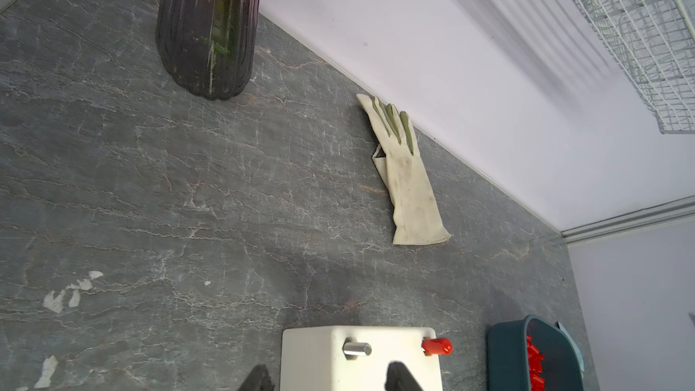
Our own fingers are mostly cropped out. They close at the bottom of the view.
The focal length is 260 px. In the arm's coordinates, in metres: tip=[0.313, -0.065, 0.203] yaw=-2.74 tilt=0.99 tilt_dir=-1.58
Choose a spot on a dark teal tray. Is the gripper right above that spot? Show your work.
Dark teal tray: pixel (509, 387)
Where the gripper would land: (221, 363)
Gap right in the picture ~ 0.386 m
Gap up in the picture ~ -0.037 m
Picture right, in the arm's axes = (cos(yaw), sin(yaw)) = (cos(-2.74), sin(-2.74)) = (-0.920, -0.391)
Picture up, in the arm's axes = (-sin(yaw), cos(yaw)) = (0.391, -0.920)
Move = gap right * picture right + gap up * picture up = 0.386 * (-0.920, -0.391) + (-0.037) * (0.391, -0.920) = (-0.370, -0.117) m
Goal = tip + move = (0.313, -0.065) + (-0.370, -0.117) = (-0.057, -0.182) m
Length of the move = sqrt((-0.370)**2 + (-0.117)**2) = 0.388 m
Lined up (within 0.02 m)? 0.388 >= 0.02, so no
